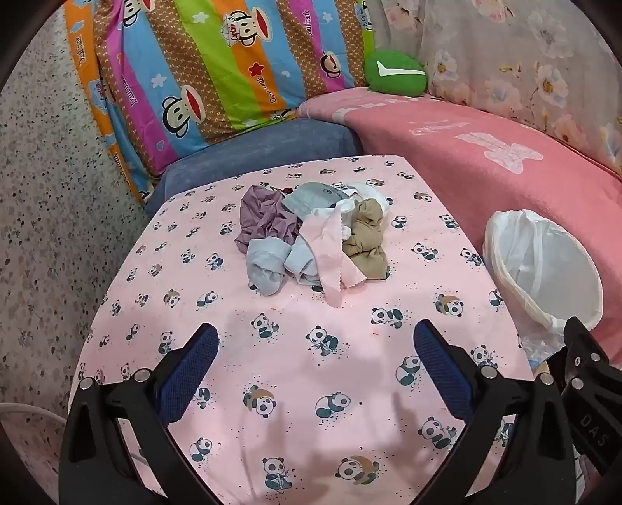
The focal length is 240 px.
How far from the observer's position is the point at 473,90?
29.70 inches

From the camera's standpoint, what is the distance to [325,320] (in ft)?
0.84

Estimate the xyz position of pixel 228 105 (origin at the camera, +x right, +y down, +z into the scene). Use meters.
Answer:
(-0.375, -0.630, 0.821)

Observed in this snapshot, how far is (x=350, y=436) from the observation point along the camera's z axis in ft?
0.54

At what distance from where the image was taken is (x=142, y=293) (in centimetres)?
32.9

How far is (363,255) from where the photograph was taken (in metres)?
0.29

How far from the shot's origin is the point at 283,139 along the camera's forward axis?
0.79 m

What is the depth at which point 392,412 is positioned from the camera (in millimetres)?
173

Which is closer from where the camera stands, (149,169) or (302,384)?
(302,384)

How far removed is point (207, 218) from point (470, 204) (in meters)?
0.58

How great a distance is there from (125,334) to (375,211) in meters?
0.41

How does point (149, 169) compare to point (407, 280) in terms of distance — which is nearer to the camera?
point (407, 280)

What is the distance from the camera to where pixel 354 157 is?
0.55 m

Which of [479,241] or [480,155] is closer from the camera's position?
[480,155]

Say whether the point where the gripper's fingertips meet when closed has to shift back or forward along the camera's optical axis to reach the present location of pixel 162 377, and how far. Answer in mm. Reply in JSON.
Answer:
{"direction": "back", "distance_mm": 67}

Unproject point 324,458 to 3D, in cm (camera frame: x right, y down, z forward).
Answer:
(0.6, 17.7, 15.2)

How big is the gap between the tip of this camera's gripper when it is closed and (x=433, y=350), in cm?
6.7

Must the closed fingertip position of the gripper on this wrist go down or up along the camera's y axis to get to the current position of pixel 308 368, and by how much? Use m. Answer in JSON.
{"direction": "down", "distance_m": 0.078}

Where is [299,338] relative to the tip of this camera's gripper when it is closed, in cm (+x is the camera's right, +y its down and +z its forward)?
(-1.8, 5.5, 11.4)

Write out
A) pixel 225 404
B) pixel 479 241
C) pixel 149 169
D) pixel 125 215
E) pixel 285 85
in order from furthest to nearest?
pixel 285 85, pixel 149 169, pixel 125 215, pixel 479 241, pixel 225 404

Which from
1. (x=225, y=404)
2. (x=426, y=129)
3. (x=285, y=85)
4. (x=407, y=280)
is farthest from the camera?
(x=285, y=85)

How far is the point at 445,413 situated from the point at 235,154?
863mm

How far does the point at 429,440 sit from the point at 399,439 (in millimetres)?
28

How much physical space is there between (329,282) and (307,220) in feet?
0.28

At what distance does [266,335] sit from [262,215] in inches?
7.24

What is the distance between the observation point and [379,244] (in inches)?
11.39

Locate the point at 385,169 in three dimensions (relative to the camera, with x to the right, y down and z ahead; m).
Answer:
(0.151, -0.187, 0.486)
